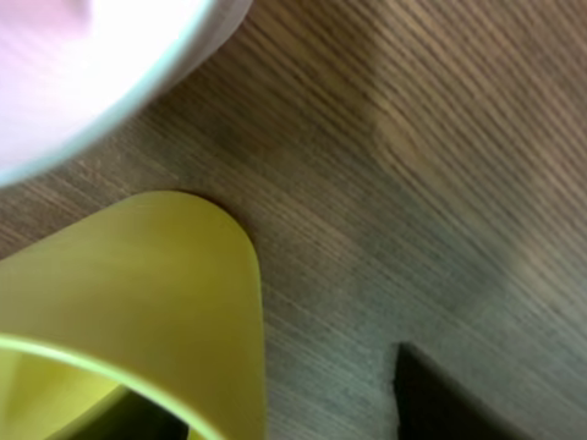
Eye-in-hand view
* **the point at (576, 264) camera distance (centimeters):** 13.6
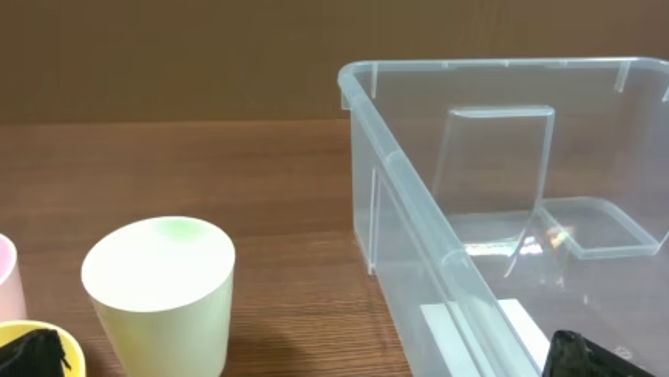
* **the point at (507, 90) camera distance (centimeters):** 42.6
